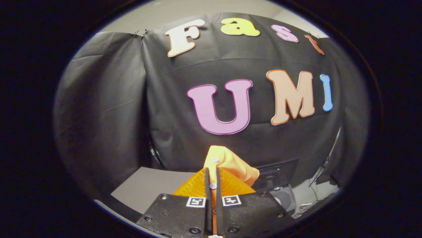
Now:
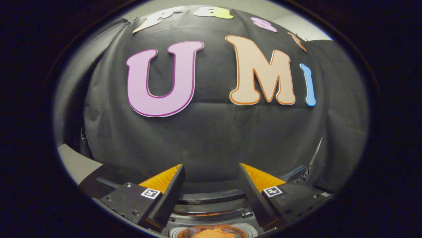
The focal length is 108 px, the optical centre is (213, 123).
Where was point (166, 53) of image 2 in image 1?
[224, 90]
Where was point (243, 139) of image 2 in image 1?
[277, 140]
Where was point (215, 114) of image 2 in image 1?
[262, 128]
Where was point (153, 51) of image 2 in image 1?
[213, 87]
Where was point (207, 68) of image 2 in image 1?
[256, 102]
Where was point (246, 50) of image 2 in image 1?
[281, 85]
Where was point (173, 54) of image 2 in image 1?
[231, 91]
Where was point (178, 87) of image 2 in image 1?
[239, 116]
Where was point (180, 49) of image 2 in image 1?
[235, 86]
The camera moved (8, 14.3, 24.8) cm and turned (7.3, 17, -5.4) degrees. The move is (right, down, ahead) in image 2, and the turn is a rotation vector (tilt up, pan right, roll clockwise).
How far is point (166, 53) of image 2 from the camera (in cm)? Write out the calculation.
In image 1: (224, 90)
Lens distortion: too large to triangulate
Depth ≈ 25.0 cm
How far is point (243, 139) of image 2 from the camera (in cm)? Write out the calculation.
In image 1: (277, 140)
Lens distortion: too large to triangulate
Depth ≈ 32.7 cm
